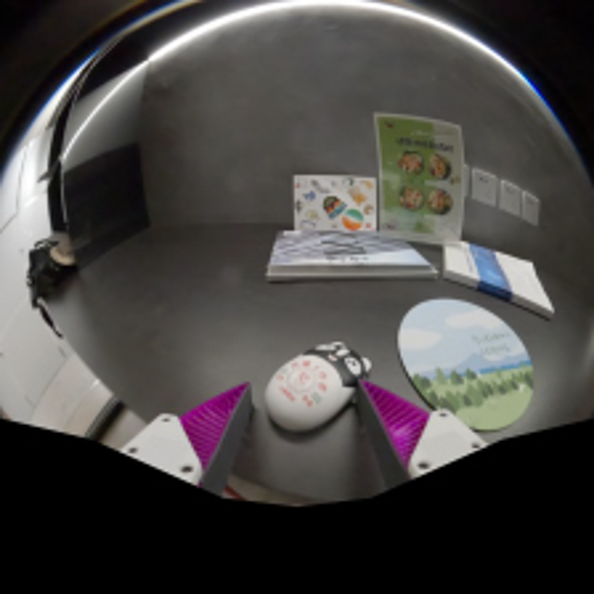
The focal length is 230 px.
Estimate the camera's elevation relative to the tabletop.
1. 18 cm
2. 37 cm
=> 1.
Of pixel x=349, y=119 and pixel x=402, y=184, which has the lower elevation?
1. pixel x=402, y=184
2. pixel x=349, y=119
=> 1.
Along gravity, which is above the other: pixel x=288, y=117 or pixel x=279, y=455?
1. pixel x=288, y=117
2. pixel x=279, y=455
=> 1.
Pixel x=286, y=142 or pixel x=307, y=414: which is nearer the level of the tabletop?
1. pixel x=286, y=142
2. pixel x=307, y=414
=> 2.
